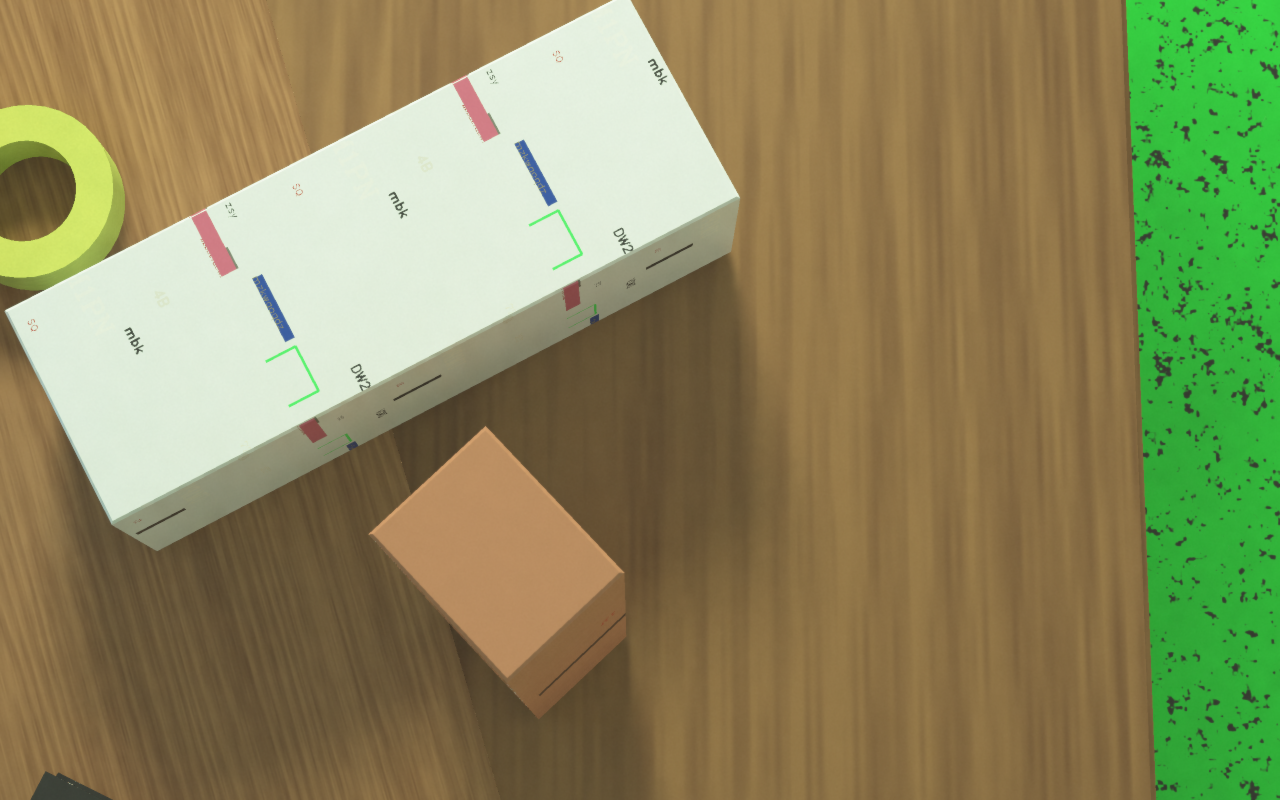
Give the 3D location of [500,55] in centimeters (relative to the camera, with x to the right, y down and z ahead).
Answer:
(-4.5, -11.0, 81.0)

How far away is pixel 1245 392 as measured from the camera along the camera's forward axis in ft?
5.122

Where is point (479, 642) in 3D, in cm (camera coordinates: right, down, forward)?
(-3.7, 5.5, 57.9)

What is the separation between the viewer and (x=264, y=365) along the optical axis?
0.721m

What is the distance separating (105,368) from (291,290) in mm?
57

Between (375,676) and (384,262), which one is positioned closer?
(384,262)

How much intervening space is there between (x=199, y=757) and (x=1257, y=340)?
3.143 ft

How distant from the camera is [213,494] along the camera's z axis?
0.745m

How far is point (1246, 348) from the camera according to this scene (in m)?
1.566

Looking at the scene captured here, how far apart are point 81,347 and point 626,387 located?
0.559 feet

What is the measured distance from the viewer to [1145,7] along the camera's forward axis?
160.2cm

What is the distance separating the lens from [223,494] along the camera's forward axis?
753 millimetres

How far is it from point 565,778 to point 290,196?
19.5 cm

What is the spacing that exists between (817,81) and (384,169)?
0.156 m

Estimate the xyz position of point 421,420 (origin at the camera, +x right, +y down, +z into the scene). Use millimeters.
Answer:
(-68, 6, 790)

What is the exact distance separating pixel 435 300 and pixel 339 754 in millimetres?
148

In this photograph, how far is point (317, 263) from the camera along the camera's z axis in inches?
28.58

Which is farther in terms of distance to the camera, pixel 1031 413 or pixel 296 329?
pixel 1031 413

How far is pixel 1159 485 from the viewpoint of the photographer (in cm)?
155.2

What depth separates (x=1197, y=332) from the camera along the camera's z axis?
1.567 m
